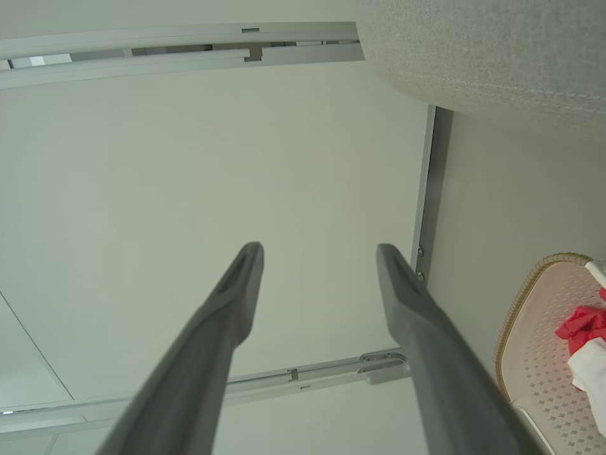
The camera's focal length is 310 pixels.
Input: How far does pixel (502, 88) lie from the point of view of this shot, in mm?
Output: 188 millimeters.
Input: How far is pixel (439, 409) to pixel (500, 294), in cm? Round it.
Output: 75 centimeters.
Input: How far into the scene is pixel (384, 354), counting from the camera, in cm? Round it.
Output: 111 centimeters.
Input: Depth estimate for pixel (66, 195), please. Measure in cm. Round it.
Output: 73 centimeters.
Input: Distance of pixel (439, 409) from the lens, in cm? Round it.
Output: 6 centimeters.
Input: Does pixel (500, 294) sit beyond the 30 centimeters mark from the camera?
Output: Yes.
